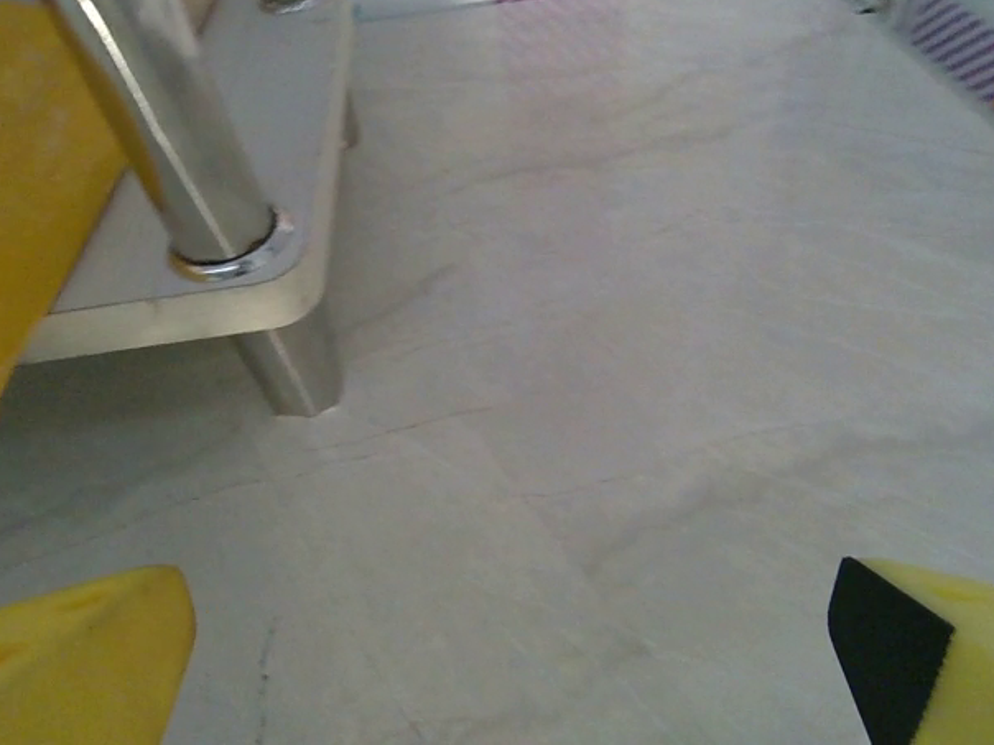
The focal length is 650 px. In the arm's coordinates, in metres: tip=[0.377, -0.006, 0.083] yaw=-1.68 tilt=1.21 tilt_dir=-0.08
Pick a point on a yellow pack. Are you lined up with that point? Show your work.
Yellow pack: at (32, 170)
Going straight down, the gripper lands at: (534, 721)
Offset right in the image ≈ -0.115 m
Offset up in the image ≈ 0.101 m
Image right, in the arm's axes = (cos(yaw), sin(yaw)) = (cos(-1.68), sin(-1.68)) = (-0.109, -0.994)
Image up, in the arm's axes = (-sin(yaw), cos(yaw)) = (0.994, -0.109)
Move = offset right * image right + offset up * image up = -0.115 * (-0.109, -0.994) + 0.101 * (0.994, -0.109) = (0.113, 0.103) m
New position = tip + move = (0.377, -0.006) + (0.113, 0.103) = (0.490, 0.097) m
Distance to move = sqrt(0.113^2 + 0.103^2) = 0.153 m
Lined up (within 0.02 m)? 0.153 >= 0.02, so no
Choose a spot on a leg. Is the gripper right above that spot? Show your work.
Leg: at (295, 359)
Going straight down, the gripper lands at: (534, 721)
Offset right in the image ≈ -0.066 m
Offset up in the image ≈ 0.089 m
Image right, in the arm's axes = (cos(yaw), sin(yaw)) = (cos(-1.68), sin(-1.68)) = (-0.109, -0.994)
Image up, in the arm's axes = (-sin(yaw), cos(yaw)) = (0.994, -0.109)
Move = offset right * image right + offset up * image up = -0.066 * (-0.109, -0.994) + 0.089 * (0.994, -0.109) = (0.096, 0.056) m
New position = tip + move = (0.377, -0.006) + (0.096, 0.056) = (0.473, 0.050) m
Distance to move = sqrt(0.096^2 + 0.056^2) = 0.111 m
Lined up (within 0.02 m)? 0.111 >= 0.02, so no
